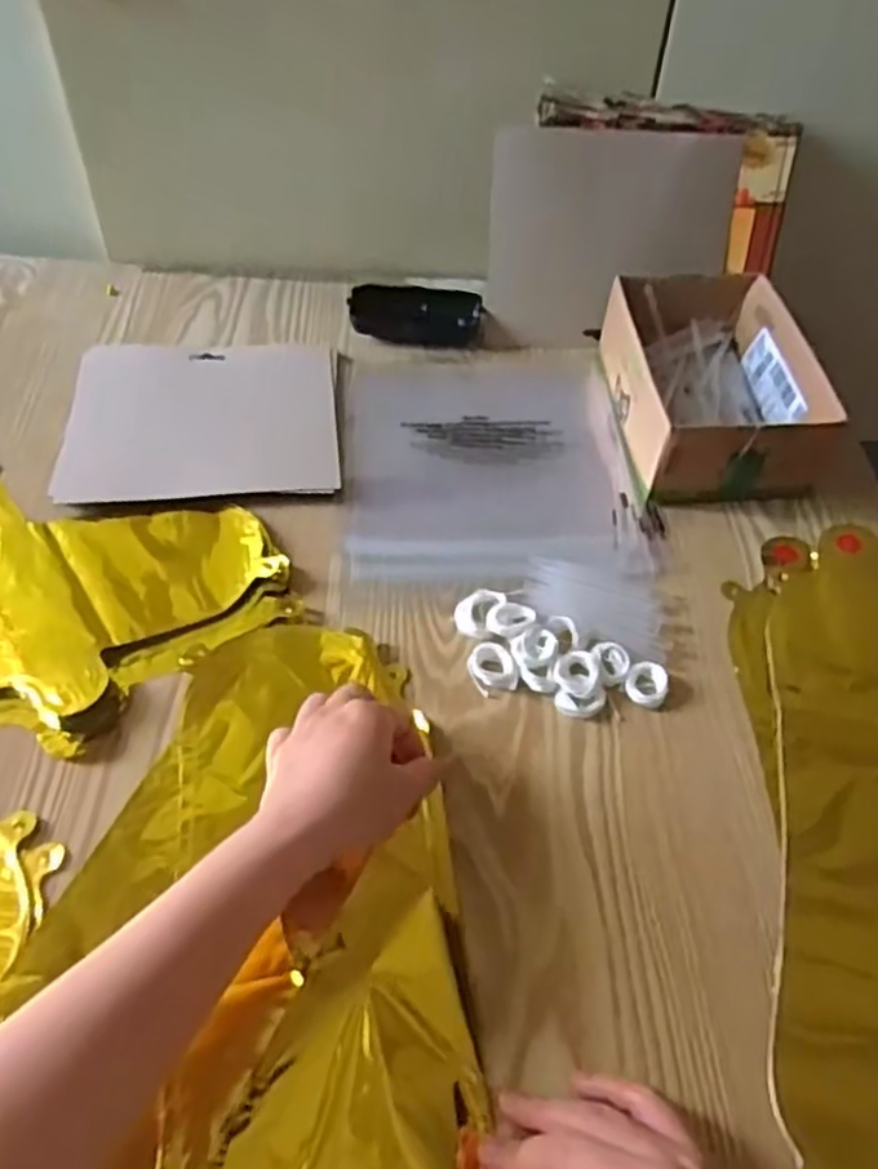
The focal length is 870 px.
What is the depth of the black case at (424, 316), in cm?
73.2
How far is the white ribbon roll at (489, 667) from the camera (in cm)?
51.7
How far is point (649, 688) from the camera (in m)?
0.508
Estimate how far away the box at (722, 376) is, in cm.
66.9
